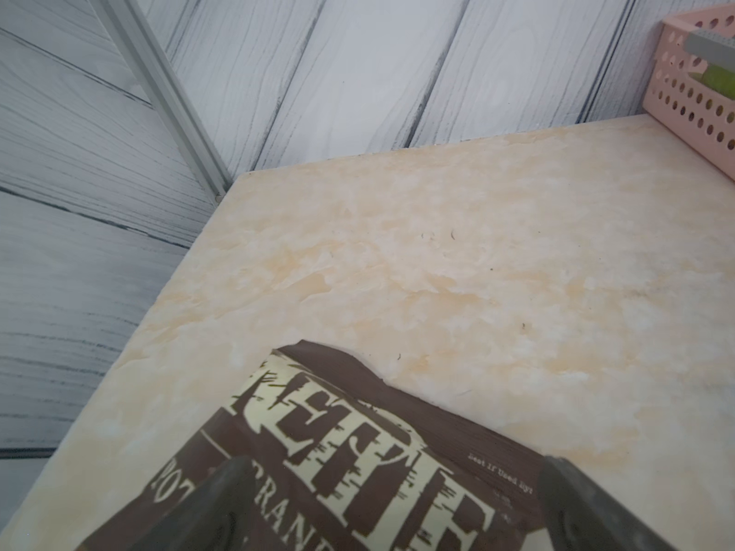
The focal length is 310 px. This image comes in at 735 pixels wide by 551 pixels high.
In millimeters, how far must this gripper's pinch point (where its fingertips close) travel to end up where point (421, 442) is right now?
57

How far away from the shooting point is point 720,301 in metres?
0.185

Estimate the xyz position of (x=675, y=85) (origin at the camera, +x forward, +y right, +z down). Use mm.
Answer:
(308, 318, -184)

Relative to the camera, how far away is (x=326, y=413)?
0.471 feet

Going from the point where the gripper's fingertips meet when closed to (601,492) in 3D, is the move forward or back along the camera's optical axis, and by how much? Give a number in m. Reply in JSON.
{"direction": "back", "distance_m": 0.020}

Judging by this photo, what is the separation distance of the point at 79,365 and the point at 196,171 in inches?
9.56

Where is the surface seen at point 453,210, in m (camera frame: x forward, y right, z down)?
(0.300, 0.086, -0.059)

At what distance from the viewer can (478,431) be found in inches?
6.14

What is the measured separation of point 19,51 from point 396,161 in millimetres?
344

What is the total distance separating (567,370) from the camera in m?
0.175

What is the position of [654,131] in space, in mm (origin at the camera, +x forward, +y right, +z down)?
(332, 321, -151)

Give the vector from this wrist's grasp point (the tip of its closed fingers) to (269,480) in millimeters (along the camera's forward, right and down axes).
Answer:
(30, -45, 22)

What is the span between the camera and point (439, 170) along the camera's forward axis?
0.359 m

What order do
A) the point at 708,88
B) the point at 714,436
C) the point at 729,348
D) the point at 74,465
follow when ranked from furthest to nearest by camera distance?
the point at 708,88 → the point at 74,465 → the point at 729,348 → the point at 714,436

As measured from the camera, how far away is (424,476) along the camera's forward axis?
122 millimetres

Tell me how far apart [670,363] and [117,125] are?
1.672 feet

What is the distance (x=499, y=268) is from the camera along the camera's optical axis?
0.782 ft

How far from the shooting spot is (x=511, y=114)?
1.229 ft

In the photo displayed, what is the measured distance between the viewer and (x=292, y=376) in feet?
0.542

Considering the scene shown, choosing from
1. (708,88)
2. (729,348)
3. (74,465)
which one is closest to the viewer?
(729,348)

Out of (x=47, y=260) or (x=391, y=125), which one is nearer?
(x=47, y=260)

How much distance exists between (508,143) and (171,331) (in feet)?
1.315

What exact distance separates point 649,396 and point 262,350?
24.2cm

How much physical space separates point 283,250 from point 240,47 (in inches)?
9.07

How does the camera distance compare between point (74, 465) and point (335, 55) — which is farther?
point (335, 55)

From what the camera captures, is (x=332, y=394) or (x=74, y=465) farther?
(x=74, y=465)

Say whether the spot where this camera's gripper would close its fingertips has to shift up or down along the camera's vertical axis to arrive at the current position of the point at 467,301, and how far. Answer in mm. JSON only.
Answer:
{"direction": "up", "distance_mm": 37}
